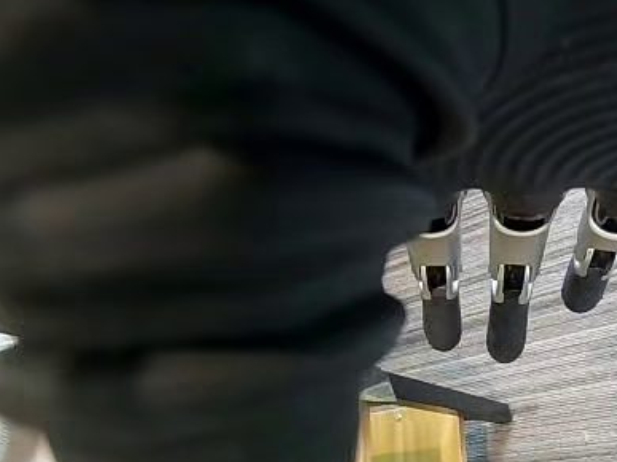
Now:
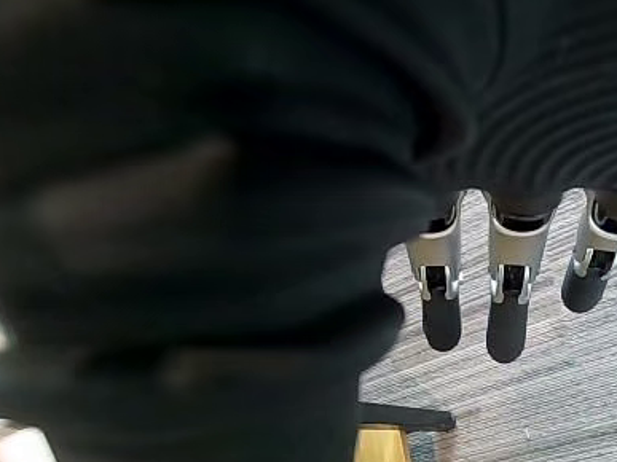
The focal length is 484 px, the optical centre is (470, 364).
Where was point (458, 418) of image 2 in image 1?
[515, 412]
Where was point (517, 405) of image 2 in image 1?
[578, 406]
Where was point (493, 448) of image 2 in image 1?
[548, 447]
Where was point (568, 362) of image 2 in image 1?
out of view
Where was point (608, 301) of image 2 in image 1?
out of view
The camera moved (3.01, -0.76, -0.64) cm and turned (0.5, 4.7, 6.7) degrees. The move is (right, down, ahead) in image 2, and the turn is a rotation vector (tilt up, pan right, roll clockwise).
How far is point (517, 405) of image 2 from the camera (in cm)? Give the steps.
Same point in image 1: (578, 406)
Lens distortion: small
With the camera's turn undone = (578, 406) rotated by (-0.5, -4.7, -6.7) degrees = (541, 399)
Shift in x = 541 - 517 = 24 px
Pixels from centre = 541 - 470 = 71 px
Depth = (focal length * move right - pixels from centre * move ahead) / shift = (484 * 3.01 - 71 * (-0.64)) / 24 = (1456.84 - (-45.44)) / 24 = 1502.28 / 24 = 62.6 cm
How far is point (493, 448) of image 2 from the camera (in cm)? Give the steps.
Same point in image 1: (548, 447)
Lens distortion: small
With the camera's turn undone = (548, 447) rotated by (-0.5, -4.7, -6.7) degrees = (517, 443)
Shift in x = 517 - 493 = 24 px
Pixels from centre = 517 - 470 = 47 px
Depth = (focal length * move right - pixels from centre * move ahead) / shift = (484 * 3.01 - 47 * (-0.64)) / 24 = (1456.84 - (-30.08)) / 24 = 1486.92 / 24 = 62.0 cm
